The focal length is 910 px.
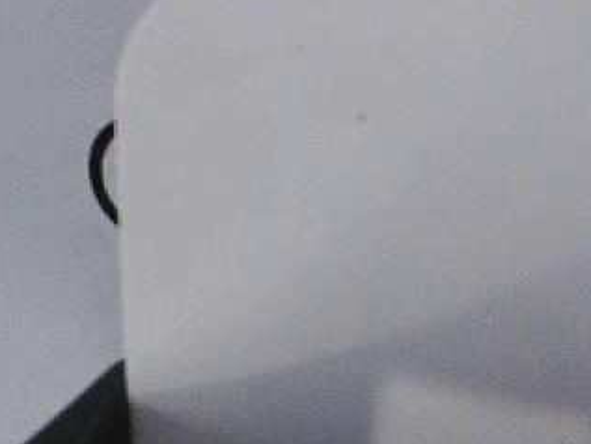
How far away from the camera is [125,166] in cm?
10.0

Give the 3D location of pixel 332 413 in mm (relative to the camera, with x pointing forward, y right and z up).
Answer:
(103, 4, -22)

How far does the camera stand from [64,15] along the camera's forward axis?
0.151m

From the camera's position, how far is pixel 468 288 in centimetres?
9.8

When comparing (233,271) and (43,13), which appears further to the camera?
(43,13)

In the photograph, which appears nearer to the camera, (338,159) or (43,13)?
(338,159)

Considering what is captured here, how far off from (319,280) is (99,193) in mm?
68

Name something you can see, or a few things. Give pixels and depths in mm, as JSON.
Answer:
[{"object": "eraser", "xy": [398, 275], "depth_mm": 99}]

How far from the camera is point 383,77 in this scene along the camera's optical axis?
0.094 meters

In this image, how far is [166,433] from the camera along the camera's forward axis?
107 mm

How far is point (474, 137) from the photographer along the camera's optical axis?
0.310ft

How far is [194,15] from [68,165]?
0.224 feet

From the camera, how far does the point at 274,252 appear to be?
100mm

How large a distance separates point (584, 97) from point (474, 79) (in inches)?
0.46

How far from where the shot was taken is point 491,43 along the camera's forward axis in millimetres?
92

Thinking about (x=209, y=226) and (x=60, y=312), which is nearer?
(x=209, y=226)

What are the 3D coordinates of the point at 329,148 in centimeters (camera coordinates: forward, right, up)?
(9.6, 0.4, 0.8)
